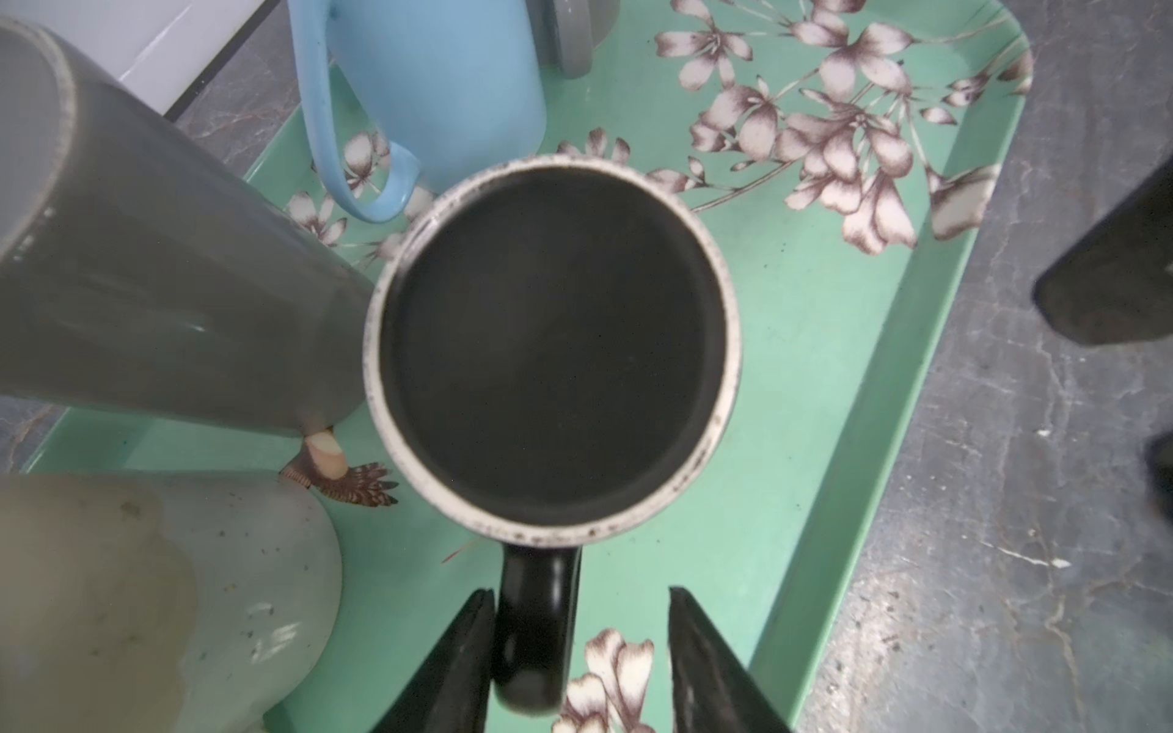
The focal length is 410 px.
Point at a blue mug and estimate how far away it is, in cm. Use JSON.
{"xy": [437, 62], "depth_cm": 14.5}
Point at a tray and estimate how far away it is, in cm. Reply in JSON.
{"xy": [727, 93], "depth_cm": 21.1}
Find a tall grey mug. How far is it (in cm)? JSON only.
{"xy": [177, 306], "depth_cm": 10.3}
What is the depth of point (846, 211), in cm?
19.4
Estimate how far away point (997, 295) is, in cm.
18.7
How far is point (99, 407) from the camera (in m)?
0.110
